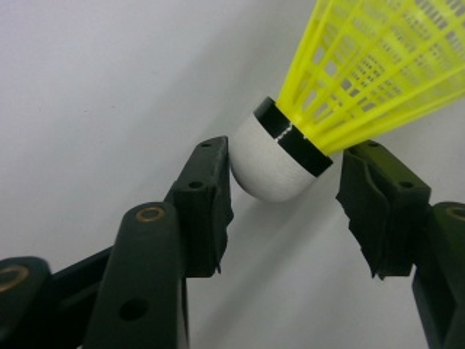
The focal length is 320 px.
[INFO] object length the cork at (265, 170): 2.3 centimetres
[INFO] depth reading for the cork at (265, 170): 8.1 centimetres
